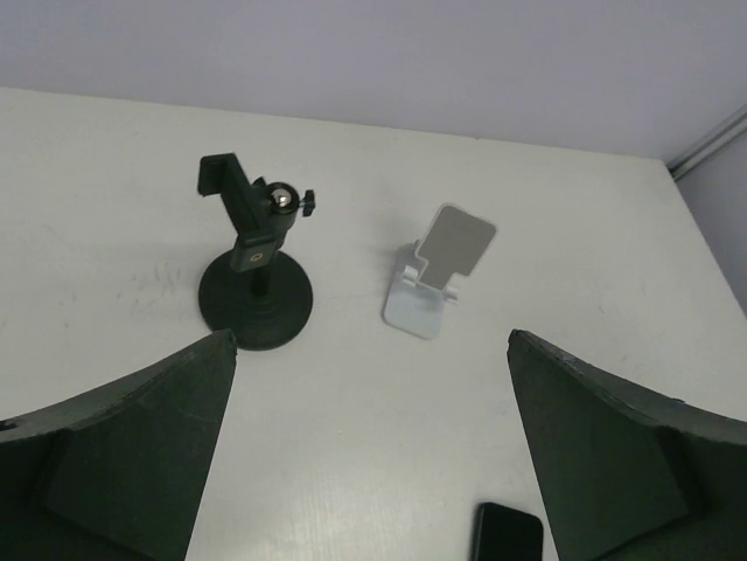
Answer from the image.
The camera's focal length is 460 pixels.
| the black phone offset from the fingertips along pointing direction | 1.3 cm. |
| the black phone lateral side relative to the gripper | Right. |
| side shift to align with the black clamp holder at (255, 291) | Left by 11.4 cm. |
